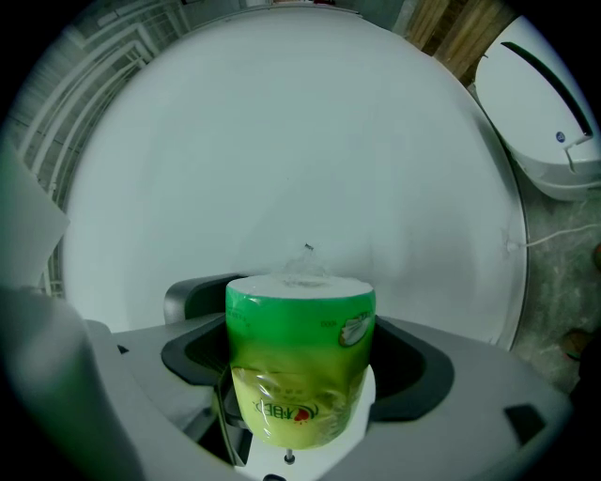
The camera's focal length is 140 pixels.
Which one is closer up, point 205,256 or the green-wrapped new roll at 300,352?
The green-wrapped new roll at 300,352.
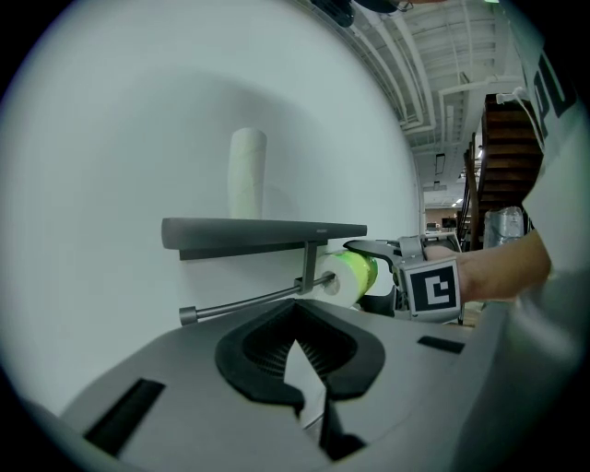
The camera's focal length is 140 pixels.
Which one is closer up, the new roll at 350,274 or the pale core at 246,173?
The pale core.
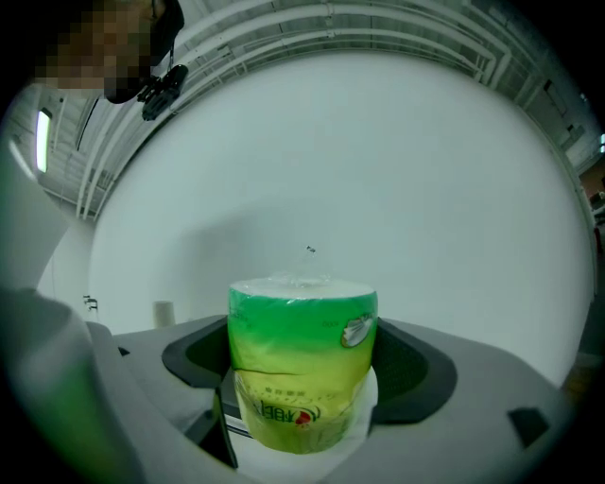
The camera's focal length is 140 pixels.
Which one is closer up, point 374,365 or point 404,285?
Point 374,365.
